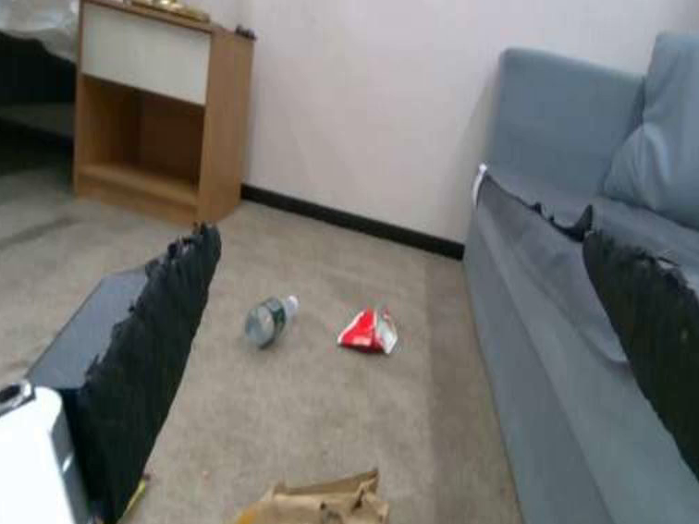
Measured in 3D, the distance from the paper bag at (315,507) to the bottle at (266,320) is 38.8 centimetres.
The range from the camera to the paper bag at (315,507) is 51.0 centimetres.
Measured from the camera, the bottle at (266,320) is 85.6 centimetres away.
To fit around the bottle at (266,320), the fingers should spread 6.7 centimetres.
